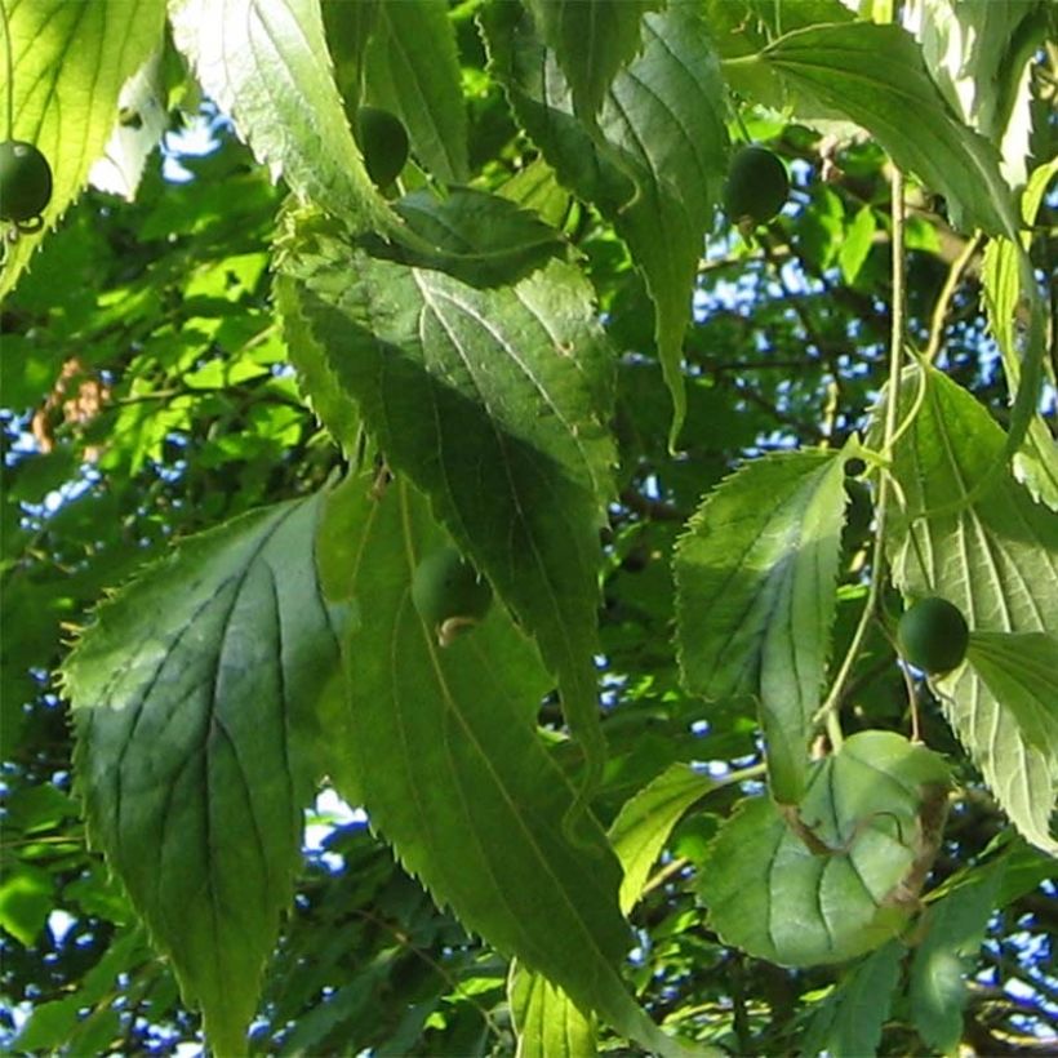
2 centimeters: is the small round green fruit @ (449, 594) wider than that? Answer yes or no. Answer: No.
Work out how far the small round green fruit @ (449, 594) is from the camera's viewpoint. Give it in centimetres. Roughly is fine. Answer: ~42 centimeters.
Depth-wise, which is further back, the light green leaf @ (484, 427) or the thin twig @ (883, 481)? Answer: The thin twig.
